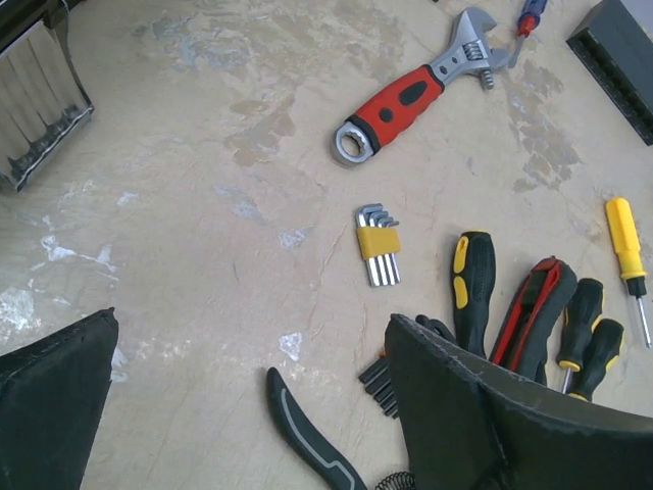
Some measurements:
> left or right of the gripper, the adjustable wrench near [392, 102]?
right
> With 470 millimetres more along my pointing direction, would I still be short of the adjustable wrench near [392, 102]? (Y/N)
N
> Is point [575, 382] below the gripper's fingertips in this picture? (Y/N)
Y
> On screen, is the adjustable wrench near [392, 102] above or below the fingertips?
above
